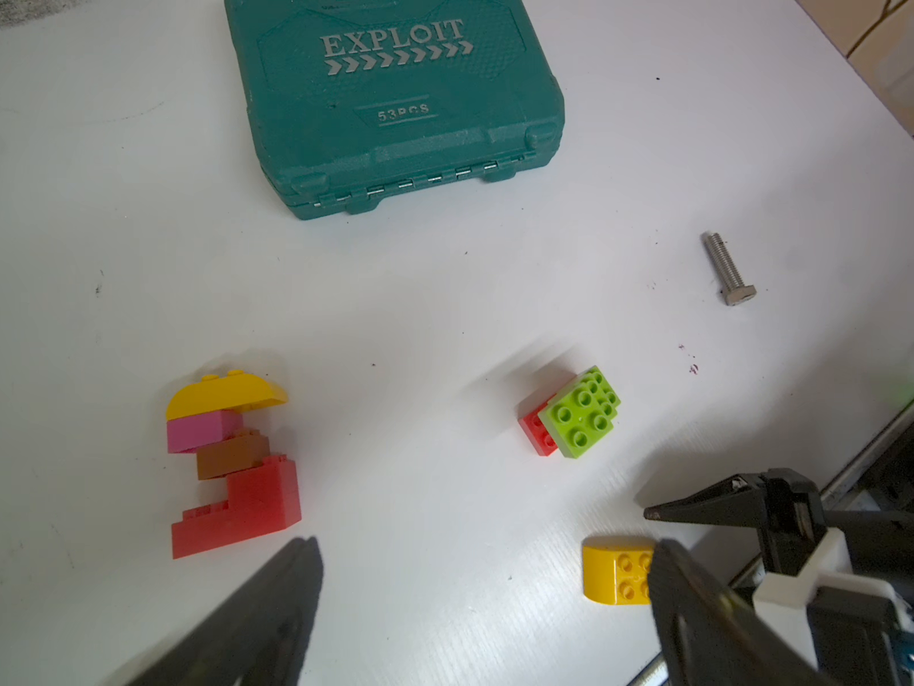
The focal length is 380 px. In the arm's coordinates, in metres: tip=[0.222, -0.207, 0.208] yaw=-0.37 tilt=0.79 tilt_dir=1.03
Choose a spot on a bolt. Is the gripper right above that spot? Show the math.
Bolt: pixel (724, 267)
Spot straight below the gripper: (442, 502)
Gap right in the image ≈ 0.249 m
Gap up in the image ≈ 0.182 m
Image right, in the arm's axes = (cos(yaw), sin(yaw)) = (cos(-0.37), sin(-0.37)) = (0.932, -0.362)
Image up, in the arm's axes = (-sin(yaw), cos(yaw)) = (0.362, 0.932)
Move = gap right × image right + gap up × image up = 0.249 × (0.932, -0.362) + 0.182 × (0.362, 0.932) = (0.298, 0.079) m
Goal = tip + move = (0.222, -0.207) + (0.298, 0.079) = (0.520, -0.128) m
Length of the move = √(0.298² + 0.079²) = 0.308 m
Lined up (within 0.02 m)? 0.308 ≥ 0.02, so no
